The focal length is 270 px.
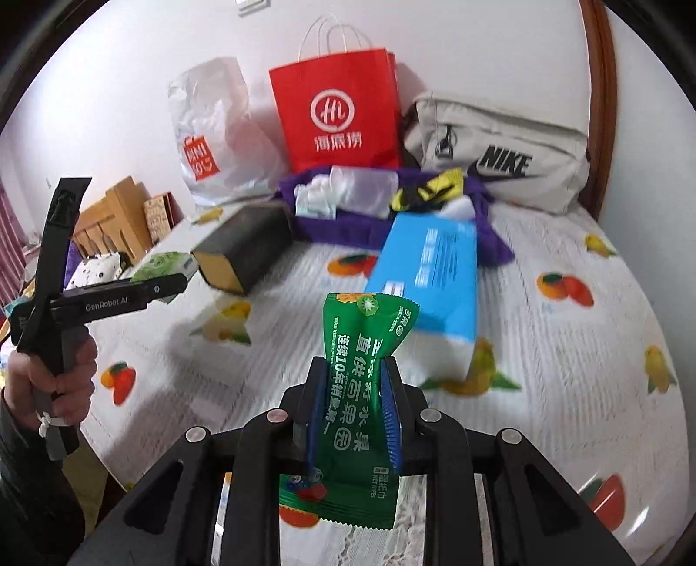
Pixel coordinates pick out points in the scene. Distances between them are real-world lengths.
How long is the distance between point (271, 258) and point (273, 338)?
0.121 metres

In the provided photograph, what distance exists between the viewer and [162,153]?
62.5cm

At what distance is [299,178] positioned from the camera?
480 millimetres

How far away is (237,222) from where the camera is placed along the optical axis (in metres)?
0.306

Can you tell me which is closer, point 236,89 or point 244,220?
point 244,220

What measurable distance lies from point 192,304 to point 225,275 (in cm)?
7.1

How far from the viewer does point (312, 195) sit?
1.222ft

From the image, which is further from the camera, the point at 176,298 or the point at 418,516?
the point at 176,298

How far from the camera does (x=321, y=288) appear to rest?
0.293 meters

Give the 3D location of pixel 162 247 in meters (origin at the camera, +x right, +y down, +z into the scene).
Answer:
(-0.401, -0.101, 0.447)

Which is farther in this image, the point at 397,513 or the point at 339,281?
the point at 339,281

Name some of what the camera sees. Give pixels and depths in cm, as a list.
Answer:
- tissue pack (163, 264): 20.0 cm

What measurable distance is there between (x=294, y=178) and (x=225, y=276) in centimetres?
27.7

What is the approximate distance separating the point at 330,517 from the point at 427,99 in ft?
1.739

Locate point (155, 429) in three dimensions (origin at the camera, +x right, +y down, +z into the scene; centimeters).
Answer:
(-18.9, 12.6, 17.8)

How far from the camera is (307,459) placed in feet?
0.209

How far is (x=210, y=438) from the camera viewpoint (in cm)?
6.4

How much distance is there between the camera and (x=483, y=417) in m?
0.166
